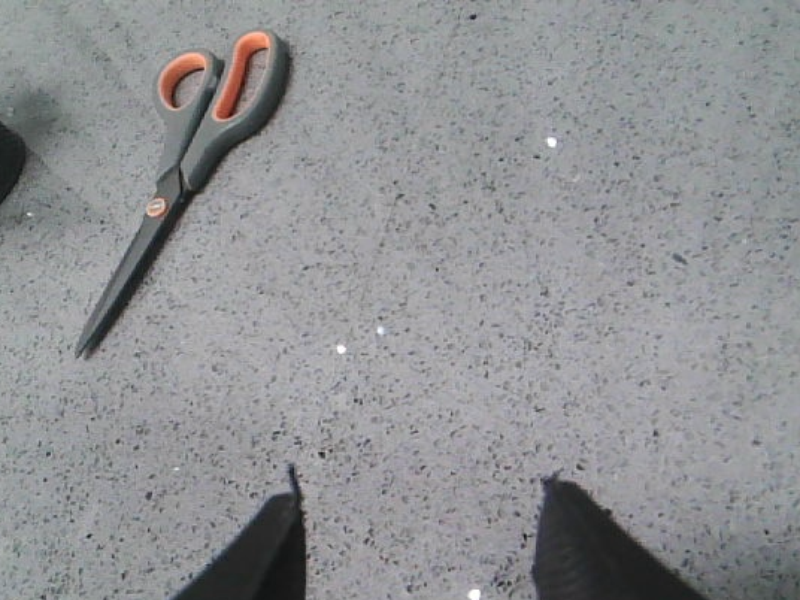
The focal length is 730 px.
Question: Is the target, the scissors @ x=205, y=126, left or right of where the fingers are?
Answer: Left

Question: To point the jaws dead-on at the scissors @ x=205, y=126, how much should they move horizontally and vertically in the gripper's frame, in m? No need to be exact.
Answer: 0.11 m left, then 0.04 m up

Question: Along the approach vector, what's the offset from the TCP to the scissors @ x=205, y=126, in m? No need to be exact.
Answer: 0.29 m

